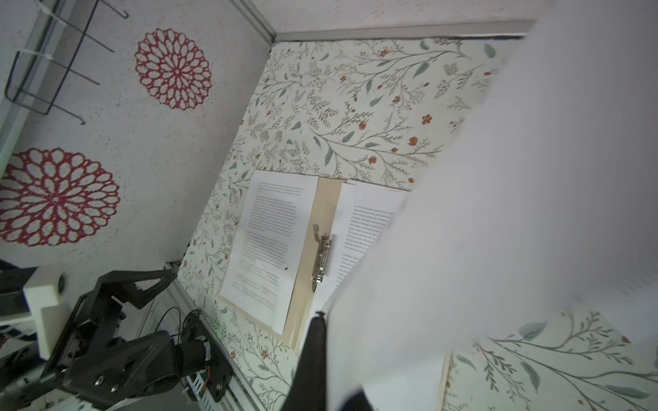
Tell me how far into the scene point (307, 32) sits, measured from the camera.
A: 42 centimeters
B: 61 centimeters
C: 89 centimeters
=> B
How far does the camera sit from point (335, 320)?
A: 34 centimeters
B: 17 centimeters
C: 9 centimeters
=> C
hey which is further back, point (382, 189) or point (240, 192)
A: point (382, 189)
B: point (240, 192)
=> B
